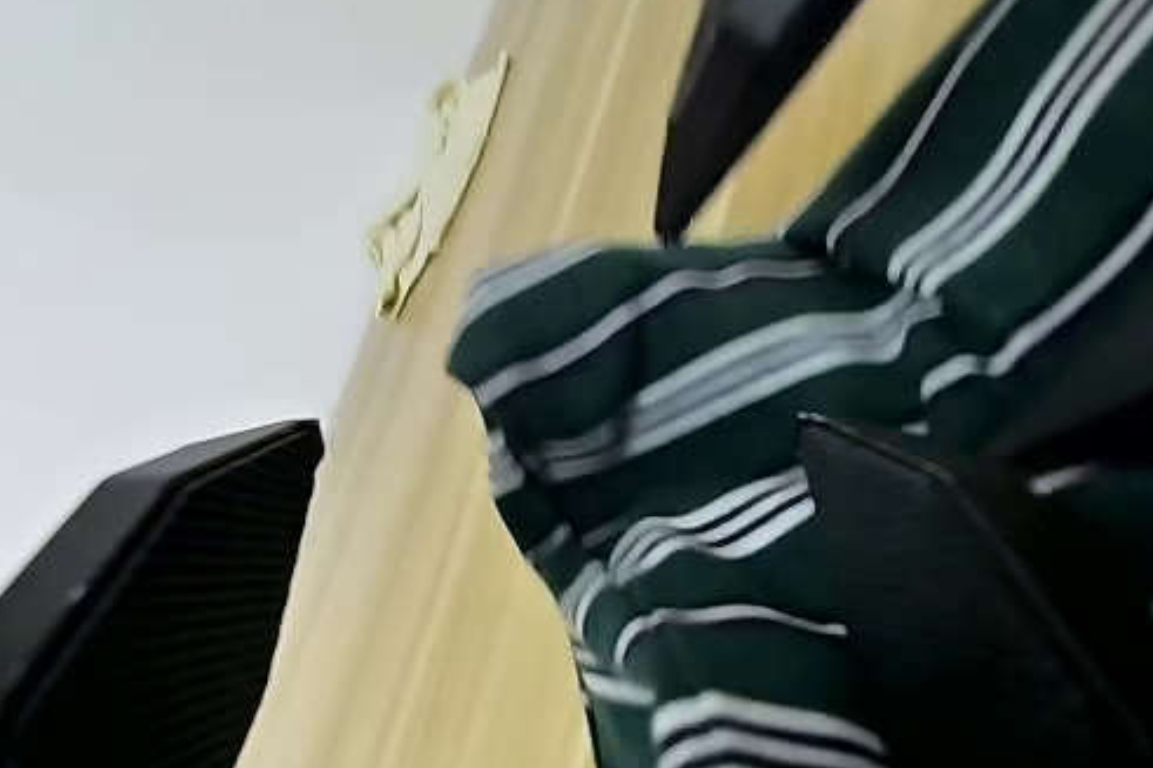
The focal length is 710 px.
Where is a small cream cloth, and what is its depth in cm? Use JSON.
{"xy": [402, 240], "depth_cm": 57.3}
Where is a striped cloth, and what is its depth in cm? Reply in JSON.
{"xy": [1093, 128], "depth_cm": 11.9}
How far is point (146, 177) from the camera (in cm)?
52.1
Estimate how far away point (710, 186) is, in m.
0.115
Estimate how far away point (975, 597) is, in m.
0.062
